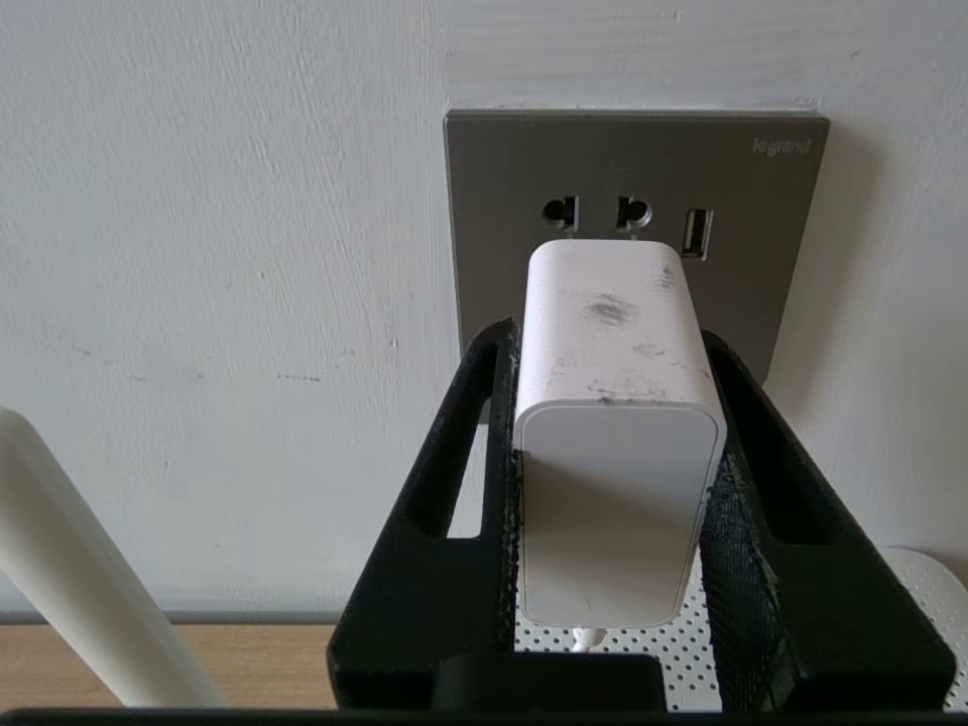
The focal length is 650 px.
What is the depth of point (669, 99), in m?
0.14
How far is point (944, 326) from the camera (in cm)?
17.9
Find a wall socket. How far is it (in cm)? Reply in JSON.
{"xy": [635, 172], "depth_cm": 14.9}
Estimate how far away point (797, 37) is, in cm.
13.7
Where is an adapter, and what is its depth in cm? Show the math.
Position in the image: (615, 434)
Opposite edges: (514, 432), (726, 437)
Size in the image = sqrt((726 - 514)**2 + (437 - 432)**2) = 212 px
Real size ~ 3.0 cm
Depth = focal length * real size / size in the image = 650 * 3.0 / 212 = 9.2 cm
